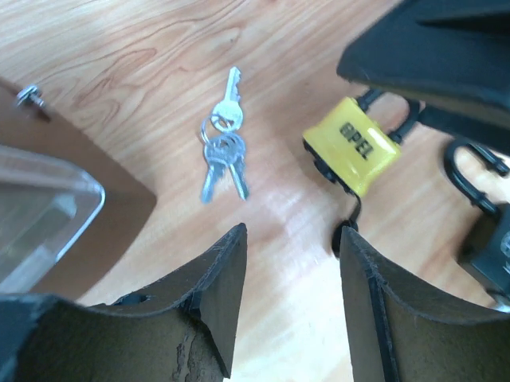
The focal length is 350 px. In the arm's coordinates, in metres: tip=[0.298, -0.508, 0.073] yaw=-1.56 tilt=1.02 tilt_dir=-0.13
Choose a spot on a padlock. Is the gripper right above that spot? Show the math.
Padlock: pixel (351, 148)
Going straight down, the gripper lands at: (269, 233)
Error right in the image ≈ 0.040 m
Error up in the image ≈ 0.049 m
Image right, in the arm's axes = (cos(yaw), sin(yaw)) = (cos(-1.56), sin(-1.56)) = (0.011, -1.000)
Image up, in the arm's axes = (-sin(yaw), cos(yaw)) = (1.000, 0.011)
Move = error right × image right + error up × image up = 0.040 × (0.011, -1.000) + 0.049 × (1.000, 0.011) = (0.049, -0.039) m
Goal = tip + move = (0.298, -0.508) + (0.049, -0.039) = (0.347, -0.547) m
Length of the move = √(0.049² + (-0.039)²) = 0.063 m
Lined up (within 0.02 m)? 0.063 ≥ 0.02, so no
